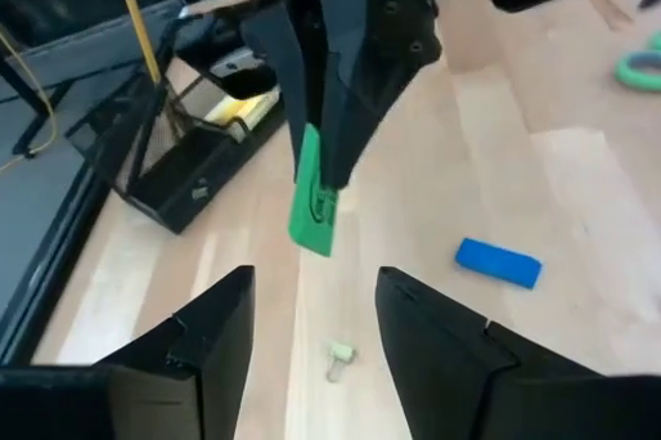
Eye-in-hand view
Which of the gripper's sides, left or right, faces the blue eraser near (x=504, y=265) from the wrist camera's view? right
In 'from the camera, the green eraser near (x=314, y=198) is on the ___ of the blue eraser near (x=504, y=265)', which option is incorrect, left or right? right
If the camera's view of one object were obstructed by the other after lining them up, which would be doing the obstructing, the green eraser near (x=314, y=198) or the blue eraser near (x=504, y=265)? the green eraser
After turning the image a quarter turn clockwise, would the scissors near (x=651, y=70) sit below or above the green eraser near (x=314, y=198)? below
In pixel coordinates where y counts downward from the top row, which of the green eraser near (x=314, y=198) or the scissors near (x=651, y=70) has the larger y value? the green eraser
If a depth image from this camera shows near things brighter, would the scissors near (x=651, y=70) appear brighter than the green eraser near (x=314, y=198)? no
